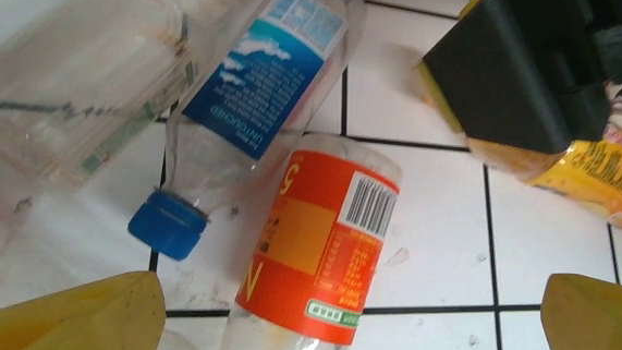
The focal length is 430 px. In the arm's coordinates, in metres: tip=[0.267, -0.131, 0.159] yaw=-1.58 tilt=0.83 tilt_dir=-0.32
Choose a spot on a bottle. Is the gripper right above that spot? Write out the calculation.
Bottle: pixel (303, 289)
Going straight down, the gripper lands at: (277, 285)
Error right in the picture ≈ 0.010 m
Error up in the picture ≈ -0.002 m
Picture right, in the arm's axes = (cos(yaw), sin(yaw)) = (cos(-1.58), sin(-1.58)) = (-0.009, -1.000)
Picture up, in the arm's axes = (-sin(yaw), cos(yaw)) = (1.000, -0.009)
Move = error right × picture right + error up × picture up = 0.010 × (-0.009, -1.000) + (-0.002) × (1.000, -0.009) = (-0.002, -0.010) m
New position = tip + move = (0.267, -0.131) + (-0.002, -0.010) = (0.265, -0.141) m
Length of the move = √((-0.002)² + (-0.010)²) = 0.010 m
Lined up (within 0.02 m)? 0.010 < 0.02, so yes
